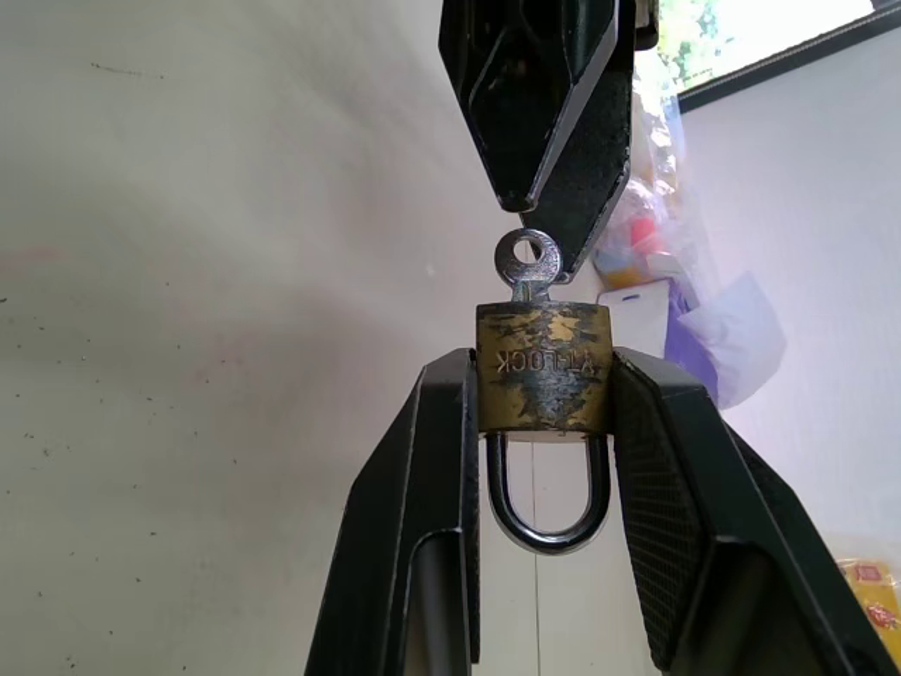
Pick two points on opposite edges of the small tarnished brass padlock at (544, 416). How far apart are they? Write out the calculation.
True size ≈ 5.7 cm
Edge pixels: (544, 234), (544, 552)
Apparent size = 552 − 234 = 318 px
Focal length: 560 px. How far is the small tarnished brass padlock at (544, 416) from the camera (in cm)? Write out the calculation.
Depth = focal length × true size ÷ apparent size = 560 × 5.7 ÷ 318 = 10.0 cm
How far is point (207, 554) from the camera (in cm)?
13.2
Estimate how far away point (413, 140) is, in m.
0.27
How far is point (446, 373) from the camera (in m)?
0.09
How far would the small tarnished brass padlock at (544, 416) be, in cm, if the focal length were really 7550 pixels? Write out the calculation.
Depth = focal length × true size ÷ apparent size = 7550 × 5.7 ÷ 318 = 135.3 cm
